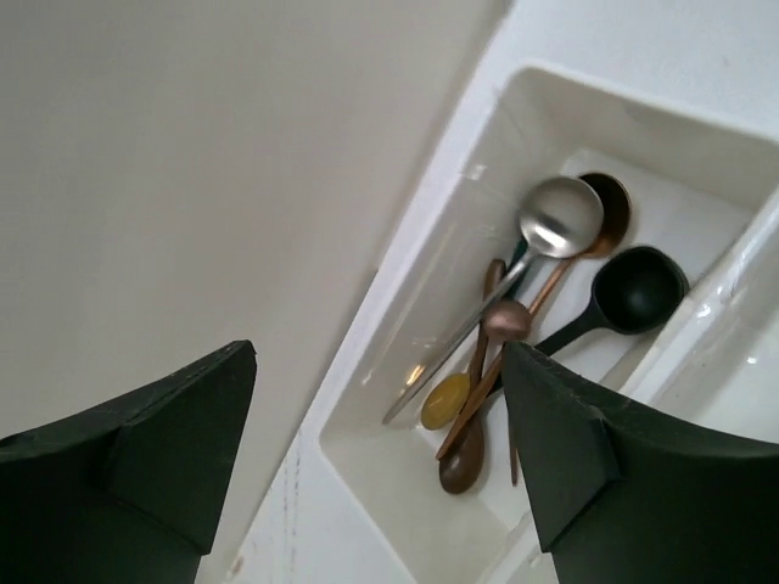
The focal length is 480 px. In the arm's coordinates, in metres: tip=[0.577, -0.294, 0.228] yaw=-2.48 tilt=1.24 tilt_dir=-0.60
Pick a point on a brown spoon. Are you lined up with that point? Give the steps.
Brown spoon: at (615, 200)
Spot straight below the gripper: (591, 377)
Offset right in the picture ≈ 0.034 m
Offset up in the picture ≈ 0.094 m
Picture right, in the arm's axes = (cos(yaw), sin(yaw)) = (cos(-2.48), sin(-2.48)) = (-0.789, -0.614)
Picture up, in the arm's axes = (-sin(yaw), cos(yaw)) = (0.614, -0.789)
Move = offset right * picture right + offset up * picture up = 0.034 * (-0.789, -0.614) + 0.094 * (0.614, -0.789) = (0.031, -0.095) m
Goal = tip + move = (0.577, -0.294) + (0.031, -0.095) = (0.608, -0.389) m
Distance to move = sqrt(0.031^2 + (-0.095)^2) = 0.100 m
Lined up (within 0.02 m)? 0.100 >= 0.02, so no
